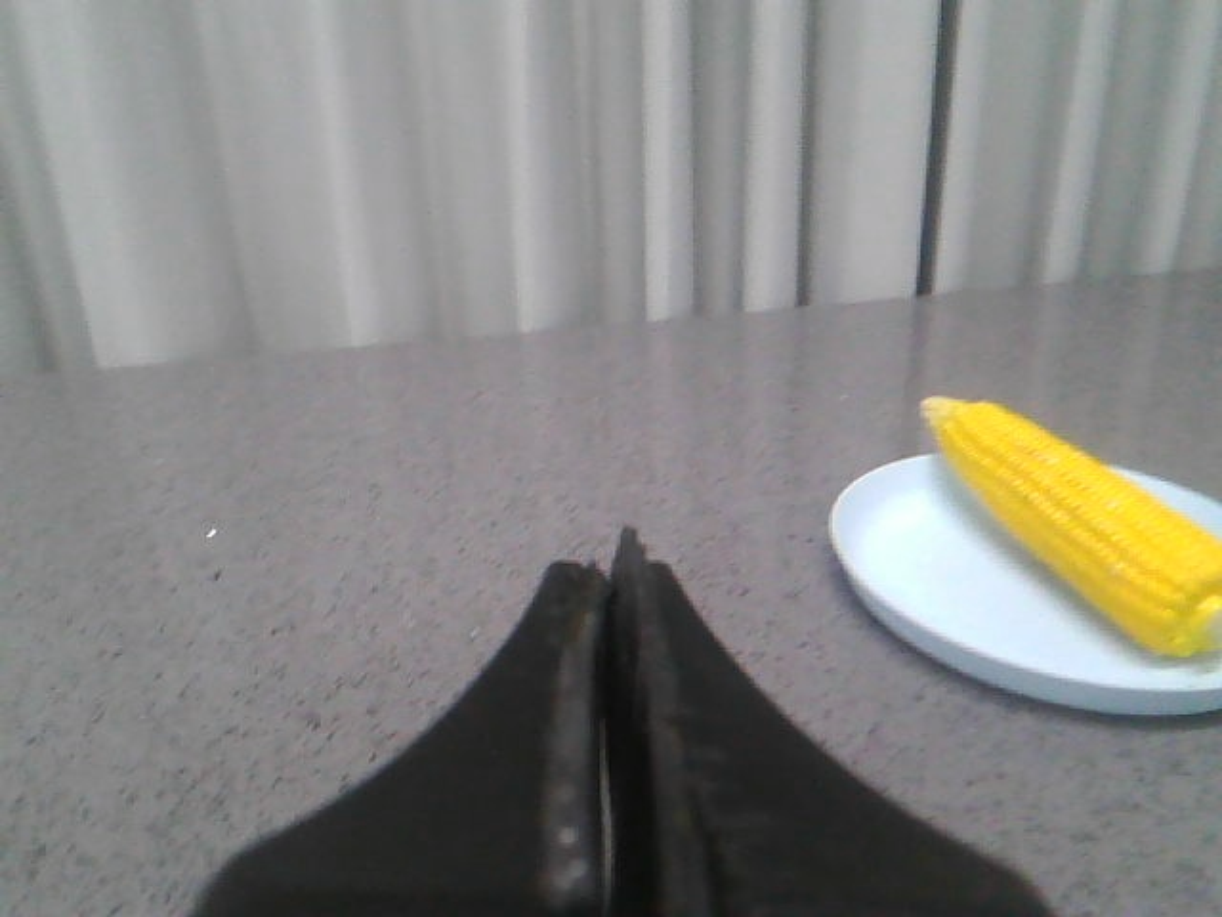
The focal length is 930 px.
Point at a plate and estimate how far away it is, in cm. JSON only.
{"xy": [940, 574], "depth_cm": 40.5}
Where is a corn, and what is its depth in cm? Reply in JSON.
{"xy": [1131, 554], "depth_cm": 35.2}
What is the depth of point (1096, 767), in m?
0.30
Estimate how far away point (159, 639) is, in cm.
38.2
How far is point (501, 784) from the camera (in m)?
0.07
